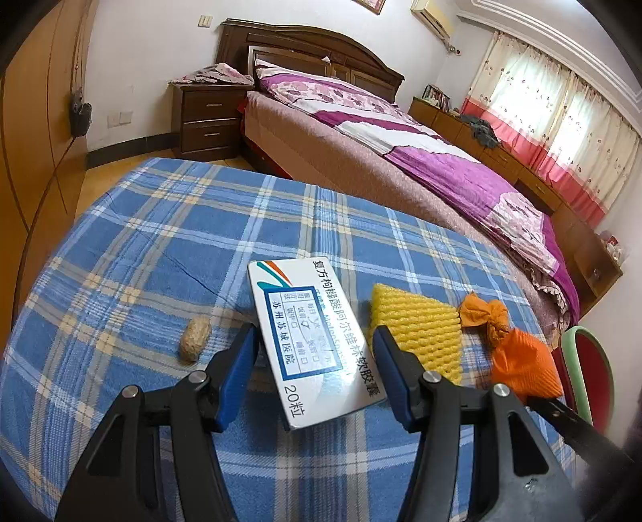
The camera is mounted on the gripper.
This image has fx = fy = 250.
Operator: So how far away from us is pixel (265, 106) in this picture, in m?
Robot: Approximately 1.123 m.
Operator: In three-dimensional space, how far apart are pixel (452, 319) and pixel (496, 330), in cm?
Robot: 6.6 cm
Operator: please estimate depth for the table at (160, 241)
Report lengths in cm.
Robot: Somewhere near 16.3 cm.
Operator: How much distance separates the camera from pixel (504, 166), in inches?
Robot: 82.0 in, roughly.
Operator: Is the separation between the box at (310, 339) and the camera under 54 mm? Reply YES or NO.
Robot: NO
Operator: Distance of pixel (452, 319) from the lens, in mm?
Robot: Somewhere near 169 mm.
